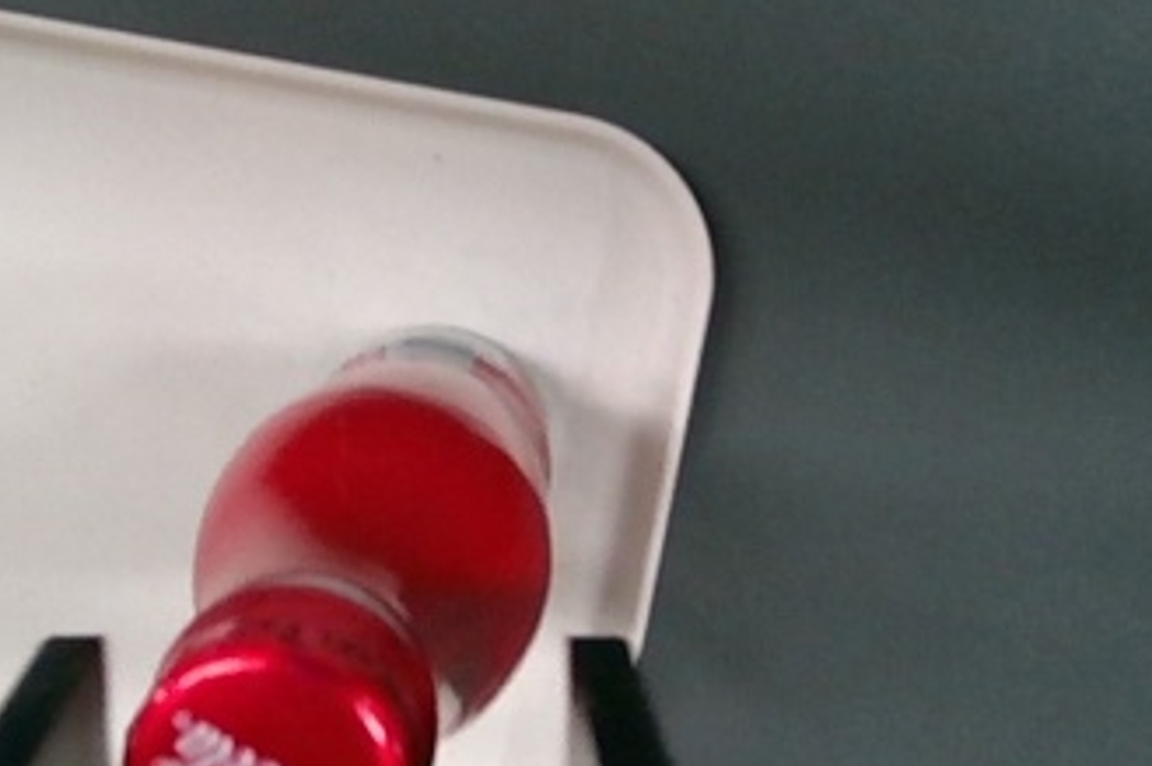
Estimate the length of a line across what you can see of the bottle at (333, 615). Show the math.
Actual span ≈ 5.0 cm
Endpoints: (197, 547), (494, 695)
Span in pixels = √((494 - 197)² + (695 - 547)²) = 332 px
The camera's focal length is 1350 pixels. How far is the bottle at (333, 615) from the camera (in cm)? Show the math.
Distance = focal length · actual span / span in pixels = 1350 · 5.0 / 332 = 20.3 cm
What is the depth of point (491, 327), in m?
0.302
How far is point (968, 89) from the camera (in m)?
0.295
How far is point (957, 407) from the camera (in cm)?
29.6
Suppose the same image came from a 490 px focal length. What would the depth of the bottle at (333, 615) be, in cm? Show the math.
Distance = focal length · actual span / span in pixels = 490 · 5.0 / 332 = 7.4 cm
